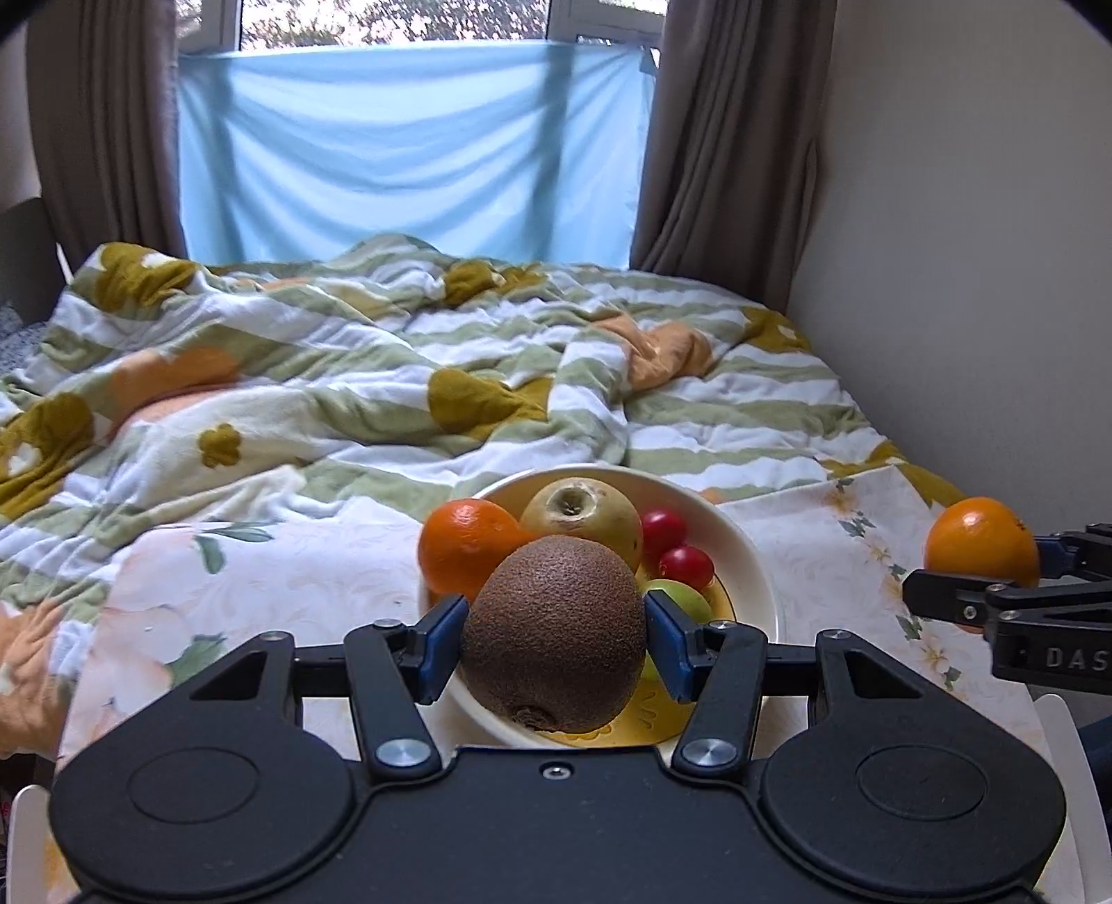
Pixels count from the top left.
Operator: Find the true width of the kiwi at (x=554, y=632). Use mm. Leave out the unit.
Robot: 46
